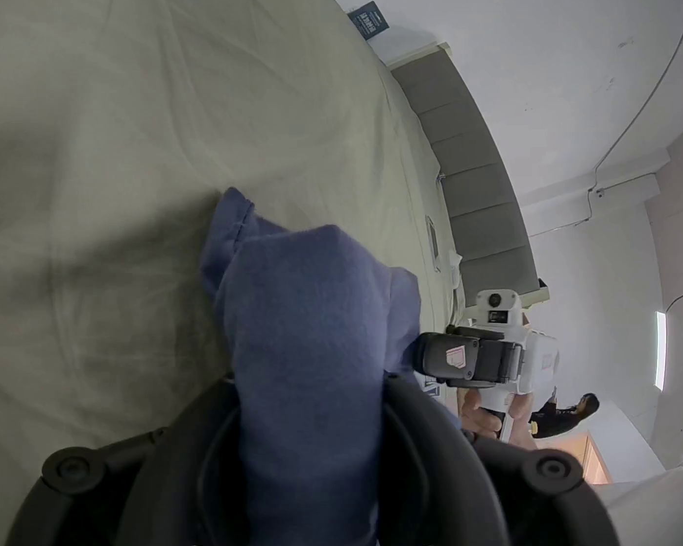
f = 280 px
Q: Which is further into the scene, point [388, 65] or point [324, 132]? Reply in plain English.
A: Point [388, 65] sits farther back.
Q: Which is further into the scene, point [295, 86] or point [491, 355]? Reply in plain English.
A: Point [491, 355] sits farther back.
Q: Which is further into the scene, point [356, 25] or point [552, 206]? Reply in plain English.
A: Point [552, 206] sits farther back.
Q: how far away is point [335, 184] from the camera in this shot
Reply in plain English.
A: About 9.7 in.
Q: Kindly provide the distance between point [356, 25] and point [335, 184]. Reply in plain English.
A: They're about 45.1 in apart.
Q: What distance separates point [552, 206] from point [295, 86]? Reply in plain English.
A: 195.0 in
